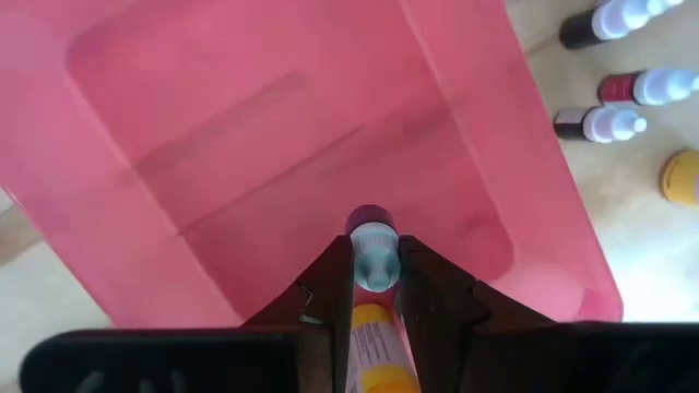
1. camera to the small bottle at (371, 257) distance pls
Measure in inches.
4.0 in
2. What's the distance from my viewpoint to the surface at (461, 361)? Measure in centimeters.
6.1 cm
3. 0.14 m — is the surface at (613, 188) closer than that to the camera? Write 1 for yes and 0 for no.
0
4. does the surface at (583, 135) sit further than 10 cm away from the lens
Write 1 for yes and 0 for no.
1
